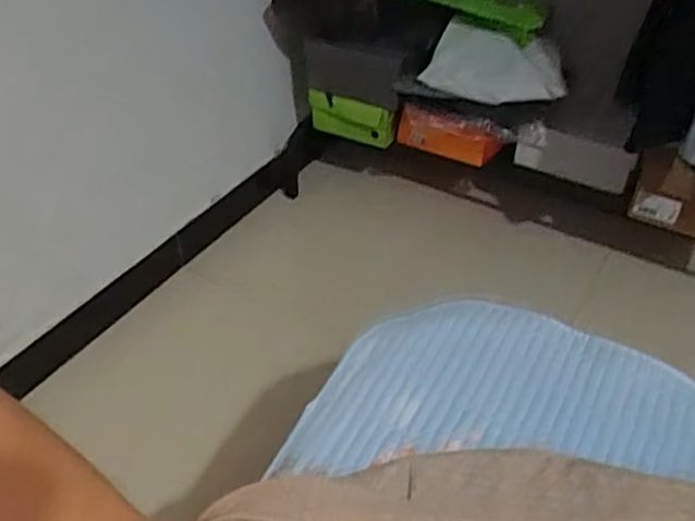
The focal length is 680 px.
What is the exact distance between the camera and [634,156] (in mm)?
1182

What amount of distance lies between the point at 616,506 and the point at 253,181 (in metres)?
1.057

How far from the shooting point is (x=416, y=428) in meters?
0.671

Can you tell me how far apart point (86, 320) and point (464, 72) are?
84.1 cm

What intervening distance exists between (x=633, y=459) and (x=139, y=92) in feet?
3.717

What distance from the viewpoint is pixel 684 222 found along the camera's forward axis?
1188mm

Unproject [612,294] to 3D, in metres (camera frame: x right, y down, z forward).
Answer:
(0.577, 0.075, 1.472)

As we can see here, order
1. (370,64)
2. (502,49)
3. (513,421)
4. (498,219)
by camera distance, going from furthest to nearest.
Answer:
(498,219)
(370,64)
(502,49)
(513,421)

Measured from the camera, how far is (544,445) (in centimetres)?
65.5

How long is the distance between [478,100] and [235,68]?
530 millimetres

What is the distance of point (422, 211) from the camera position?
1.598 meters

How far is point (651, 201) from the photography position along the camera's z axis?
119.9 cm

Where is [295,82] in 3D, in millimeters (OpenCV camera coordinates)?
(-108, -372, 1413)

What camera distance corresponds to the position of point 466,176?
143.2 cm

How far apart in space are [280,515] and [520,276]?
109.4 centimetres

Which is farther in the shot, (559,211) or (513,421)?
(559,211)

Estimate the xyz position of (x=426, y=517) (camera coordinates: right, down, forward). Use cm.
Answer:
(6.7, 21.6, 57.0)

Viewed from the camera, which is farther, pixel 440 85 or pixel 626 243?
pixel 626 243

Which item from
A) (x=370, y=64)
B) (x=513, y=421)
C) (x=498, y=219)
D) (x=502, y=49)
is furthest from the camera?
(x=498, y=219)

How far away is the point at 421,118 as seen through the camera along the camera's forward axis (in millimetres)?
1321

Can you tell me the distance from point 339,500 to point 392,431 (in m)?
0.106

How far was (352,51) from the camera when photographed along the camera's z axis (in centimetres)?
131.5

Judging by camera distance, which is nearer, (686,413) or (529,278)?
(686,413)
